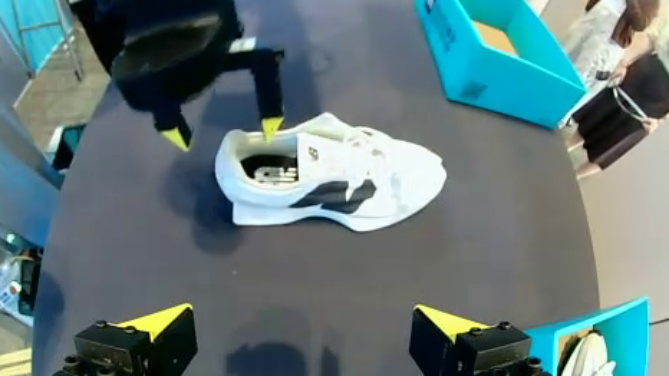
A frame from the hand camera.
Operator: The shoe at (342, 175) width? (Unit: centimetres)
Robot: My estimate is 12.7 cm.
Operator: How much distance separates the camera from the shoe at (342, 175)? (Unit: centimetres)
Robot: Around 31.9 cm.
